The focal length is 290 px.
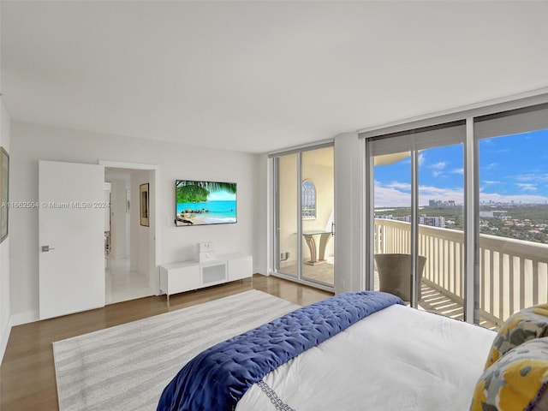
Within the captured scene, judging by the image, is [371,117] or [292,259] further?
[292,259]

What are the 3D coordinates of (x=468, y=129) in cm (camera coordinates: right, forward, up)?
(212, 313, 83)

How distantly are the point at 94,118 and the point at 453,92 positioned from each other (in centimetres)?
392

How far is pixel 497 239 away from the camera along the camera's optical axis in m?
3.04

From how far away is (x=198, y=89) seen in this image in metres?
2.61

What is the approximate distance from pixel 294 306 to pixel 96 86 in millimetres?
3436

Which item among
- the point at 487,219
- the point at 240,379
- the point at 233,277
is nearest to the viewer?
the point at 240,379

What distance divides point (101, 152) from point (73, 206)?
0.86 meters

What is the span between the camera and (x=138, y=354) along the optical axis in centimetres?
277

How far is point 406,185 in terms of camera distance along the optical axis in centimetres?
372

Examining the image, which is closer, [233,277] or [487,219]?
[487,219]

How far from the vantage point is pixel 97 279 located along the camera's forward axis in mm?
4016

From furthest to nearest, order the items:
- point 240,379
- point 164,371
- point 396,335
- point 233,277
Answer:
1. point 233,277
2. point 164,371
3. point 396,335
4. point 240,379

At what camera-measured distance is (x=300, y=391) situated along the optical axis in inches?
52.7

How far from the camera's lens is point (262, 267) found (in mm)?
5949

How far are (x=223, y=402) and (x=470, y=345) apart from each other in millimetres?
1458

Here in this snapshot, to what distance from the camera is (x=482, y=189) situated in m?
3.10

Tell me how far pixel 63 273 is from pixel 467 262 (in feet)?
16.2

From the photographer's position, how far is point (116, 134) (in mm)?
4266

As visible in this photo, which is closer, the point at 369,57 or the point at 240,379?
the point at 240,379

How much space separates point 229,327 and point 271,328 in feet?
5.41

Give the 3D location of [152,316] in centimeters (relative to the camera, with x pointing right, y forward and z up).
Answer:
(-158, 375, -145)

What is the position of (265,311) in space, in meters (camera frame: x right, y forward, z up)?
(-0.12, 3.86, -1.42)
